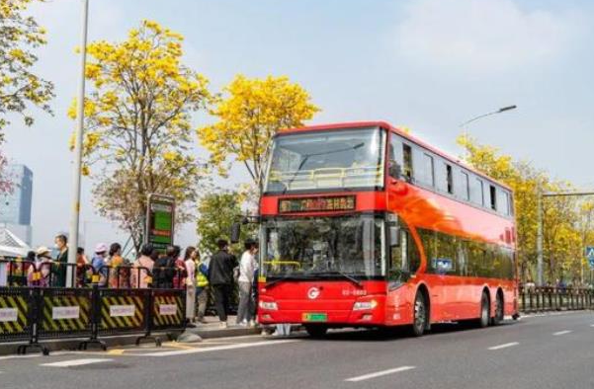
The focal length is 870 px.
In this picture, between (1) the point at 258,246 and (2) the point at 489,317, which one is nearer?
(1) the point at 258,246

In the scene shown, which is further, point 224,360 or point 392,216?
point 392,216

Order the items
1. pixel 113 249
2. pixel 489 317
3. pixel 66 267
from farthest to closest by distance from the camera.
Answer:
1. pixel 489 317
2. pixel 113 249
3. pixel 66 267

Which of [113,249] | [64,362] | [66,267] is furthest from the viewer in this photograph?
[113,249]

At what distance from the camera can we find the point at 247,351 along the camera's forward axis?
13.7 m

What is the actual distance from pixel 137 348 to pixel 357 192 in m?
4.94

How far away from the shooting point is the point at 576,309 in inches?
1928

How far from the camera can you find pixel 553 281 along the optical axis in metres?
69.5

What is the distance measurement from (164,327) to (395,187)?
16.8ft

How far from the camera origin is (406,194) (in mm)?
17356

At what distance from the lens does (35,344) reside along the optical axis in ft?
43.2

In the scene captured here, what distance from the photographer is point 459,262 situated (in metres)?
20.8

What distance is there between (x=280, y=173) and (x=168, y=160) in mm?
20032

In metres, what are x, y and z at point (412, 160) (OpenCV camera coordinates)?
(2.39, -0.70, 17.95)

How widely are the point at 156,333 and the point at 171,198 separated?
5.67 m

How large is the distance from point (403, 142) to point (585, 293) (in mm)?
38336

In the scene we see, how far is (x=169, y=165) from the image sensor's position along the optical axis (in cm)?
3677

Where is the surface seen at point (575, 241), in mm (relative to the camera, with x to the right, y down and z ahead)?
(22667, 3821, 70362)

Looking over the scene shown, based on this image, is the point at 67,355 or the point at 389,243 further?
the point at 389,243

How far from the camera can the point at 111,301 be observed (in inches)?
587

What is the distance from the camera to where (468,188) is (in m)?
22.0

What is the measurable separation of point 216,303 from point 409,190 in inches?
194

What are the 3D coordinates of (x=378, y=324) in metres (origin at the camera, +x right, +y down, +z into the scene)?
(1.51, 2.42, 16.24)
